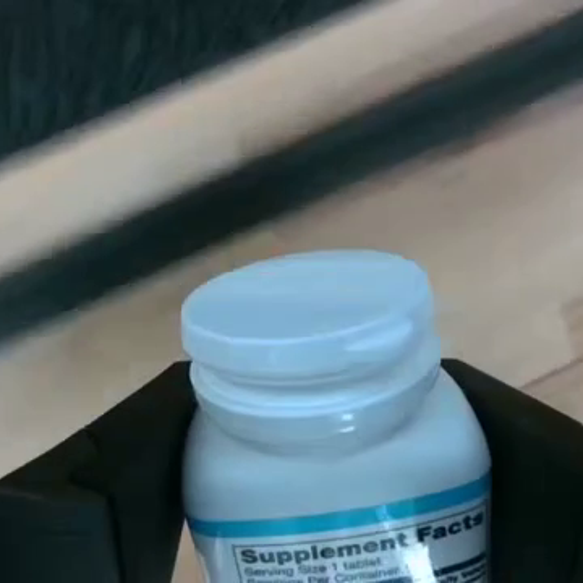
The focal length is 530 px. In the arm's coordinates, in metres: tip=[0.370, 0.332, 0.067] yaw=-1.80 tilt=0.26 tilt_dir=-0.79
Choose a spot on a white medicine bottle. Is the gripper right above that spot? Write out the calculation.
White medicine bottle: at (336, 460)
Spot straight below the gripper: (312, 388)
Offset right in the picture ≈ -0.005 m, ignoring height (the point only appears right of the landing spot because of the viewpoint)
Offset up in the picture ≈ 0.001 m
Picture right, in the arm's axes = (cos(yaw), sin(yaw)) = (cos(-1.80), sin(-1.80)) = (-0.227, -0.974)
Picture up, in the arm's axes = (-sin(yaw), cos(yaw)) = (0.974, -0.227)
Move = offset right × picture right + offset up × picture up = -0.005 × (-0.227, -0.974) + 0.001 × (0.974, -0.227) = (0.002, 0.005) m
Target = tip + move = (0.370, 0.332) + (0.002, 0.005) = (0.372, 0.337) m
Distance to move = √(0.002² + 0.005²) = 0.005 m
Lined up (within 0.02 m)? 0.005 < 0.02, so yes
